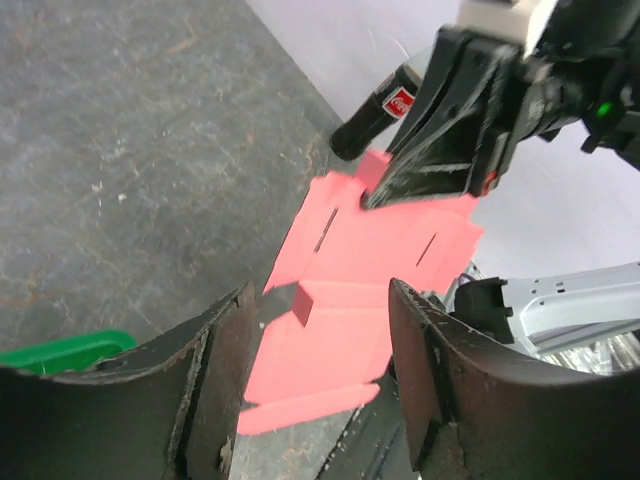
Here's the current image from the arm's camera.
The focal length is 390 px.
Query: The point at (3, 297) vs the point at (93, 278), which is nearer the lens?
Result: the point at (3, 297)
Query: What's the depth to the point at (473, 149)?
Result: 10.4 inches
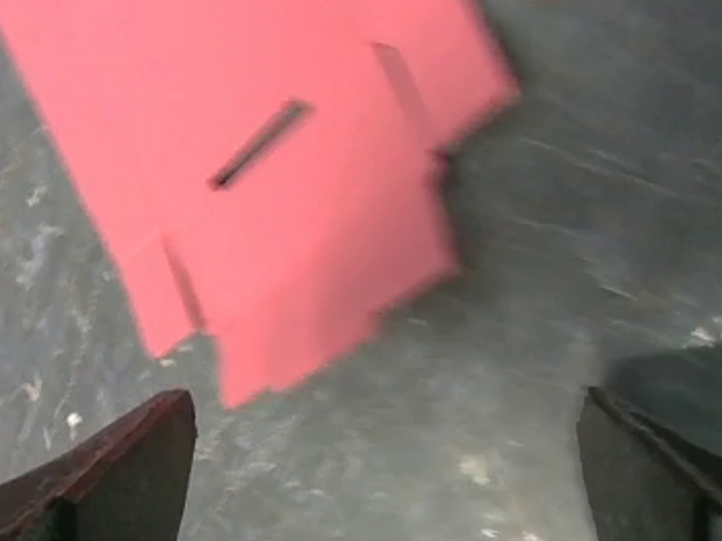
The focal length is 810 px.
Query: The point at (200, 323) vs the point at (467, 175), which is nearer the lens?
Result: the point at (467, 175)
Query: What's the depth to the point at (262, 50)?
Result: 7.4 inches
